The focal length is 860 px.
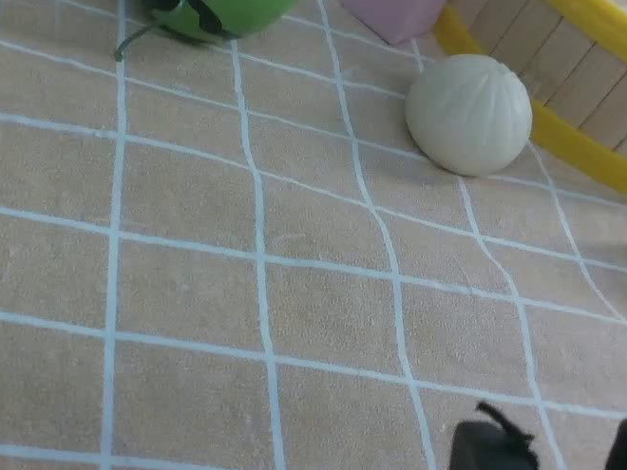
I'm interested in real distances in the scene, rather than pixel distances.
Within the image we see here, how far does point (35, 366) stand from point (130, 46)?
15.3cm

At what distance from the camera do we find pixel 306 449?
234 mm

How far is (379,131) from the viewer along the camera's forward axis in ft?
1.174

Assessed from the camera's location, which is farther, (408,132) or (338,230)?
(408,132)

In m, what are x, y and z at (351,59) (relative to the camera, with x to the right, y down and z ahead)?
(0.017, -0.078, 0.389)

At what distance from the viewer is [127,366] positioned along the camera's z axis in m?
0.227

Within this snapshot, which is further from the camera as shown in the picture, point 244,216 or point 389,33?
point 389,33

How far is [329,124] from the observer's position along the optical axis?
13.59 inches

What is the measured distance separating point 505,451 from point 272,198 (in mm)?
200

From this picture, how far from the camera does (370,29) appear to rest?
415mm

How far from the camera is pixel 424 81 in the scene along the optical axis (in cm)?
36.3

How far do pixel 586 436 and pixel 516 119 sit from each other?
0.130 meters

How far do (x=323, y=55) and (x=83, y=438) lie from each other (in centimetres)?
22.6

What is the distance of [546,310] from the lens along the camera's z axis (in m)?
0.323

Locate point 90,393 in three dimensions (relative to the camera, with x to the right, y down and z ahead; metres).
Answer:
(-0.057, 0.041, 0.216)

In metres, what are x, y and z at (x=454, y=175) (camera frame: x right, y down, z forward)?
(0.057, -0.024, 0.361)

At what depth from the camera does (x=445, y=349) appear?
285mm

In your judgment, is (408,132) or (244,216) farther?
(408,132)

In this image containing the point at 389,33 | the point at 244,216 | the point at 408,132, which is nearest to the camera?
the point at 244,216

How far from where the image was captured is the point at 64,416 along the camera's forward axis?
0.208m

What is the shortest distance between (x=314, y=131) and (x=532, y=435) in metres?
0.143

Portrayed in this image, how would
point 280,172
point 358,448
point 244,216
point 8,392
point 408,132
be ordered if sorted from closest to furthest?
point 8,392, point 358,448, point 244,216, point 280,172, point 408,132

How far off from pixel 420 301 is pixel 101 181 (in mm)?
114
